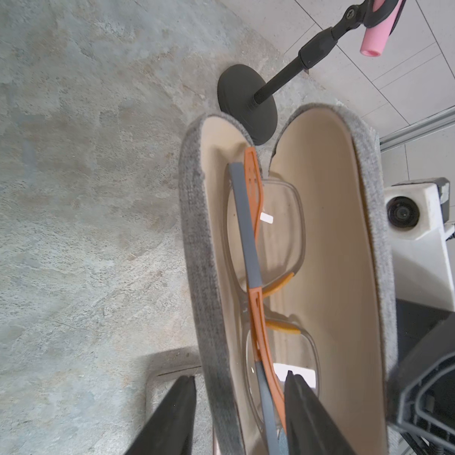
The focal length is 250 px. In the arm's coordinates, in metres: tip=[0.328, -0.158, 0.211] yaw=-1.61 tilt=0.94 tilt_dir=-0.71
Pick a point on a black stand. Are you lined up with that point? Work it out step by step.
Black stand: pixel (245, 98)
Spot straight below the gripper: (107, 332)
Gap right in the image ≈ 0.153 m
Gap up in the image ≈ 0.304 m
Image right, in the arm's axes = (cos(yaw), sin(yaw)) = (cos(-1.61), sin(-1.61)) = (-0.039, -0.999)
Image up, in the arm's axes = (-sin(yaw), cos(yaw)) = (0.999, -0.039)
Move = gap right × image right + gap up × image up = 0.153 × (-0.039, -0.999) + 0.304 × (0.999, -0.039) = (0.298, -0.165) m
Goal = tip + move = (0.328, -0.158) + (0.298, -0.165) = (0.626, -0.323) m
Distance to move = √(0.298² + (-0.165)²) = 0.341 m
Lined up (within 0.02 m)? 0.341 ≥ 0.02, so no
